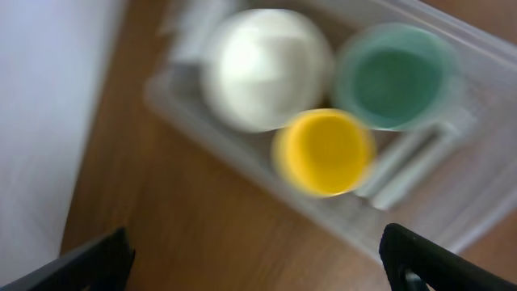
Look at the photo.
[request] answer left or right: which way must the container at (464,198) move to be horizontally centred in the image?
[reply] left
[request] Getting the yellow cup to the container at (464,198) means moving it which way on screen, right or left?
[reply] right
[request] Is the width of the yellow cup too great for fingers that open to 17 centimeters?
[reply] no
